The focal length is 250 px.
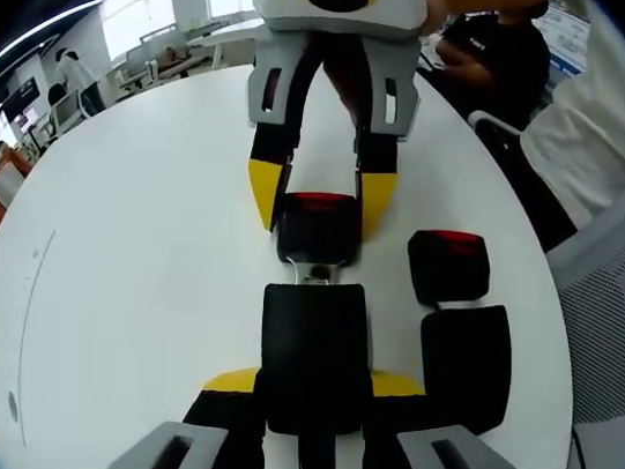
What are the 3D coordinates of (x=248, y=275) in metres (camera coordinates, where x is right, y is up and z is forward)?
(-0.039, -0.025, 0.145)

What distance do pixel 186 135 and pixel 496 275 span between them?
13.52 inches

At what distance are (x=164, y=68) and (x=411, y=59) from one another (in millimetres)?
2383

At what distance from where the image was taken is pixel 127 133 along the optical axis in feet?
0.92

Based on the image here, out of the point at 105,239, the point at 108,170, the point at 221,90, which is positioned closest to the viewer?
the point at 105,239

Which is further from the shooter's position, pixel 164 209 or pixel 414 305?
pixel 164 209

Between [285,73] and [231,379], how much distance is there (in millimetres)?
157

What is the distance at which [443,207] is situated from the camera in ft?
0.61

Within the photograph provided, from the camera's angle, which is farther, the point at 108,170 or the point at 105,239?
the point at 108,170

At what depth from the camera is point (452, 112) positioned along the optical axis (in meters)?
0.31

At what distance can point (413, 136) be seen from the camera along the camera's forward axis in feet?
0.82

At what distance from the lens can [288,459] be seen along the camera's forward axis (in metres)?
0.09

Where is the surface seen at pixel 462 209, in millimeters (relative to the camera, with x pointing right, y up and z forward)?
(132, 24, 186)

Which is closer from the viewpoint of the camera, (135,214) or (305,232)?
(305,232)

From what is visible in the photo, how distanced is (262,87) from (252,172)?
53mm

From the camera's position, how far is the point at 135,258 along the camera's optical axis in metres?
0.15

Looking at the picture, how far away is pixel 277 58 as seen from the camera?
0.373ft

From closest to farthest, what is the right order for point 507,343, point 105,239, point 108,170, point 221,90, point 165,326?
point 507,343 < point 165,326 < point 105,239 < point 108,170 < point 221,90

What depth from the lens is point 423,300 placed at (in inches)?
5.28

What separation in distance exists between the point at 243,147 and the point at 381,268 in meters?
0.17

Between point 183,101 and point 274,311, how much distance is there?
0.41m

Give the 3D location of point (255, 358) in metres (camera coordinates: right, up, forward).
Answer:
(-0.031, -0.067, 0.117)

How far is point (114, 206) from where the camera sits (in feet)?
0.60
